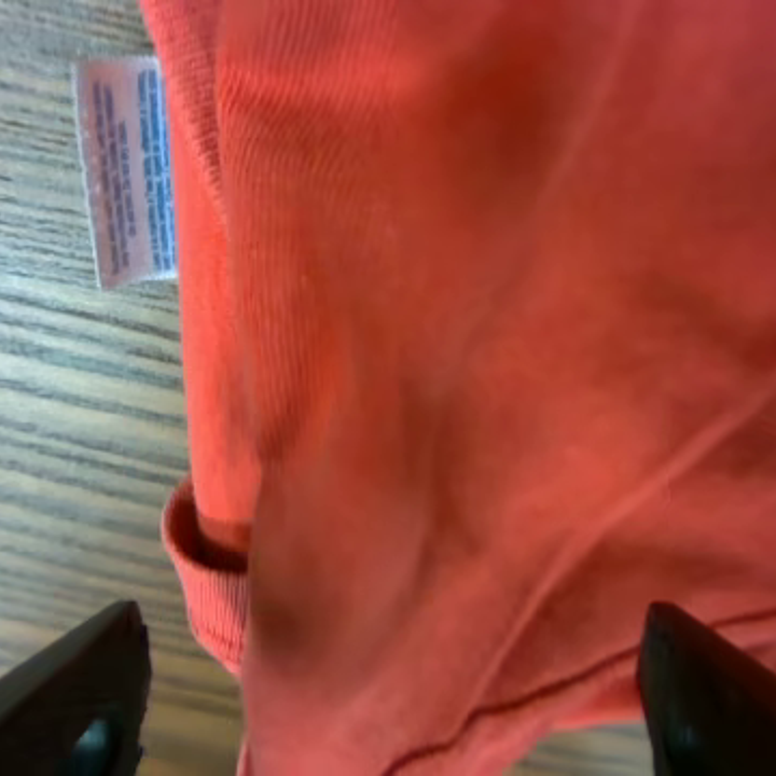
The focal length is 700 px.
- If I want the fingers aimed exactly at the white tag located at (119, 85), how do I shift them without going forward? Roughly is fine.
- left 2 inches and up 3 inches
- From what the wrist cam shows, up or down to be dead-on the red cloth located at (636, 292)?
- up
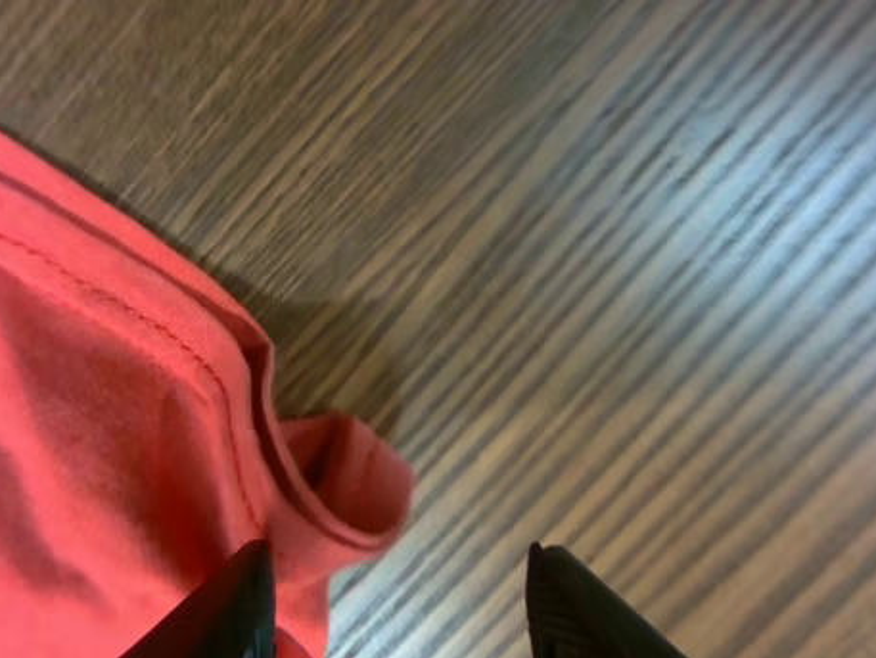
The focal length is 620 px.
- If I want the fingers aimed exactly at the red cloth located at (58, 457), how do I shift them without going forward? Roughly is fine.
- left 3 inches and up 0 inches
